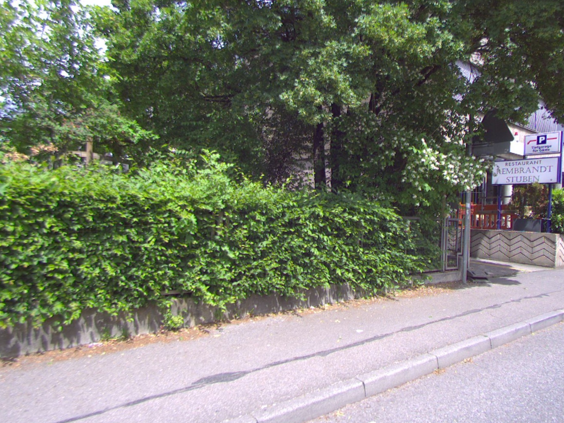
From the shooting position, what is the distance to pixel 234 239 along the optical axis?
4.81 meters

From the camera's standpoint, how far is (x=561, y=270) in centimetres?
947

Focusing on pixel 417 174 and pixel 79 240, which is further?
pixel 417 174

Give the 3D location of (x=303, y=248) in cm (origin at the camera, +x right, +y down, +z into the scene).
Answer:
(29, 47, 535)

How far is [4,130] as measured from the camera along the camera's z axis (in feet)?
19.1

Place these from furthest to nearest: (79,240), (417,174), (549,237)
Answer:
(549,237) → (417,174) → (79,240)

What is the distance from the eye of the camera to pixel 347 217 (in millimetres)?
5793

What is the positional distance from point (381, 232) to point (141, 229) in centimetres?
374

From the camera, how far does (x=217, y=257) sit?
467cm

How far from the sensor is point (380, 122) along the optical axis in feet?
23.5

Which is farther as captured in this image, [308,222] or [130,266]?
[308,222]

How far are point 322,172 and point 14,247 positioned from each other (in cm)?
655

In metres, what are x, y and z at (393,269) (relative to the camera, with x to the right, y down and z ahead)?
(1.77, 0.89, 6.36)

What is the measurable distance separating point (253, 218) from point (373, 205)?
2.13 meters

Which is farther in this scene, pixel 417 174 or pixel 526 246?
pixel 526 246

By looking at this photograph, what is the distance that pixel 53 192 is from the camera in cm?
381

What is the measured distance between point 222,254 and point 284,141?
7.48 metres

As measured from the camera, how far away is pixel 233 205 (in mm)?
4730

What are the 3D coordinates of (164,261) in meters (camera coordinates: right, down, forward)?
(-1.25, 0.52, 4.39)

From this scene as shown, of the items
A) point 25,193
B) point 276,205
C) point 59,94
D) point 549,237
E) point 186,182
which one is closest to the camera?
point 25,193

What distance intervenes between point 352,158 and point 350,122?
0.64m

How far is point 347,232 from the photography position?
228 inches

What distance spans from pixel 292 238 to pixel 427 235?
10.5ft
